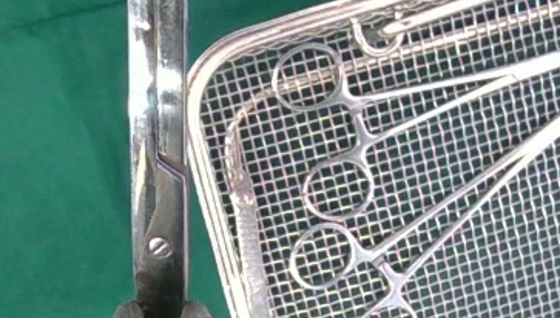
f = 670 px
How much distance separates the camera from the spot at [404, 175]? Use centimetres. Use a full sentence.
From where the picture was taken, the spot at [404, 175] is about 30.1 centimetres away.
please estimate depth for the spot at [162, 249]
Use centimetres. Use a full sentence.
In this image, the depth of the spot at [162, 249] is roughly 12.9 centimetres.
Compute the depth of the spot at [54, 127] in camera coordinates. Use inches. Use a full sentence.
In this image, the depth of the spot at [54, 127] is roughly 10.7 inches.
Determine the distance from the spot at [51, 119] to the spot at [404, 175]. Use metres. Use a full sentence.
The Euclidean distance from the spot at [51, 119] to the spot at [404, 175] measures 0.153 metres.
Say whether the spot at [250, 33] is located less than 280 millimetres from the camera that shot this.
yes
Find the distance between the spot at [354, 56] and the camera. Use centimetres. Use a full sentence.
From the lens, the spot at [354, 56] is about 29.2 centimetres away.
